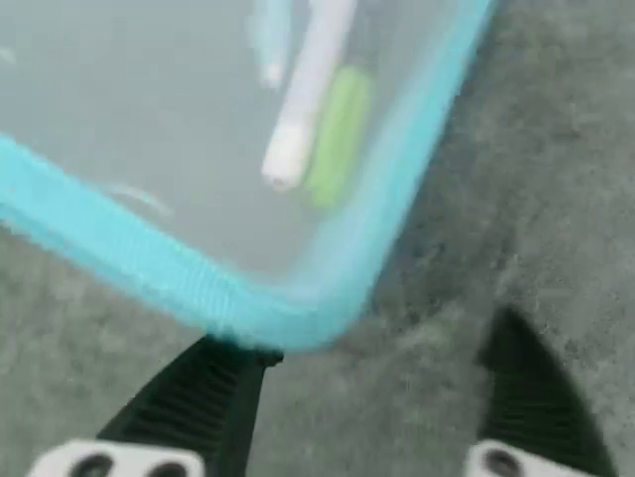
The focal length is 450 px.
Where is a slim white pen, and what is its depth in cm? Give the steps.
Location: (288, 154)
Edges: (288, 86), (323, 97)
Size in pixels = sqrt((323 - 288)**2 + (97 - 86)**2) = 37 px
Real size ~ 1.3 cm
Distance from the camera = focal length * real size / size in pixels = 450 * 1.3 / 37 = 15.8 cm
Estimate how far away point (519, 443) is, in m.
0.07
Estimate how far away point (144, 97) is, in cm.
15.2
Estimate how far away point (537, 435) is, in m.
0.07
